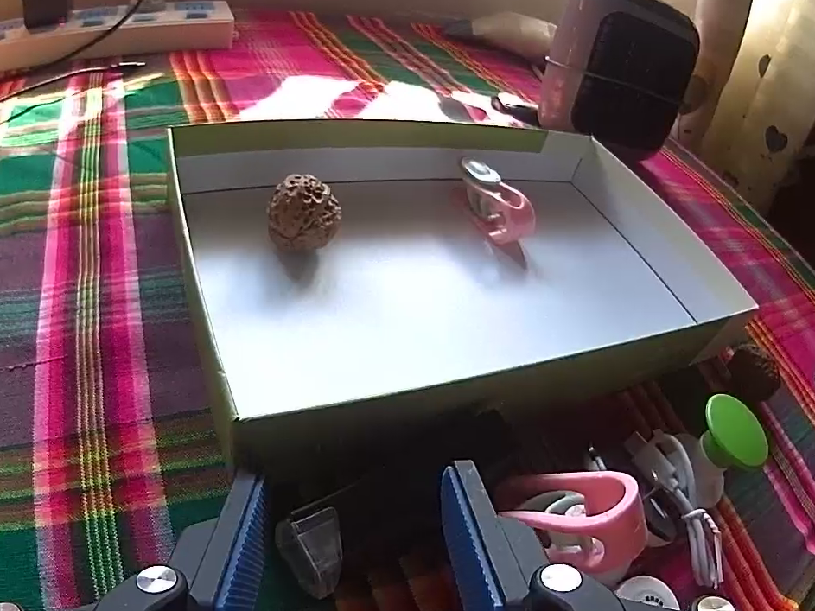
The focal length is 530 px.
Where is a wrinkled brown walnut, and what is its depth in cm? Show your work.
Pixel: (305, 212)
Endpoints: (304, 175), (304, 251)
Apparent size = 251 - 175 = 76 px
Physical size ≈ 3.0 cm
Depth = focal length * physical size / apparent size = 530 * 3.0 / 76 = 20.9 cm
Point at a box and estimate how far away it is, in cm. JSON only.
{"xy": [329, 352], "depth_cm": 18.0}
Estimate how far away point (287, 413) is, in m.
0.118
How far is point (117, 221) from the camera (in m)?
0.206
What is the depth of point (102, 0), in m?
0.416
